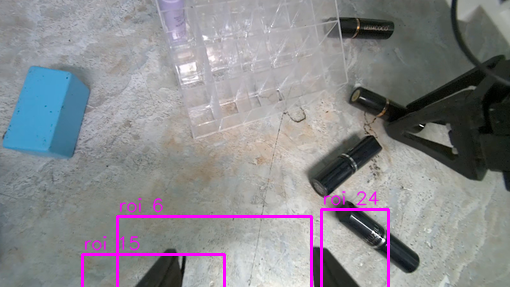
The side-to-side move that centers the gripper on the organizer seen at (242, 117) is 4 mm left.
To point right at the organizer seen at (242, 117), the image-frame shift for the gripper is up.
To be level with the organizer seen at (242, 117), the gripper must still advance 130 mm.
